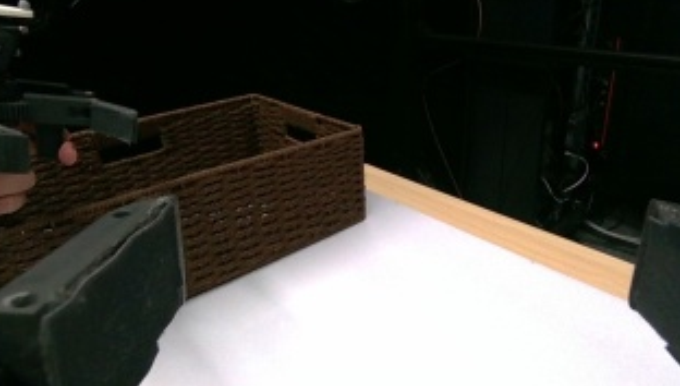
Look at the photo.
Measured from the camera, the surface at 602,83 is 1.495 m away.
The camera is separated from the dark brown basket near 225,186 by 0.458 m.
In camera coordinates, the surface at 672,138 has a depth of 1.295 m.
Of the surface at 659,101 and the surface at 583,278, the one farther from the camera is the surface at 659,101.
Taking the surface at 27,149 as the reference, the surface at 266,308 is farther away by 0.186 m.
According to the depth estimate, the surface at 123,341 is 0.072 m from the camera.
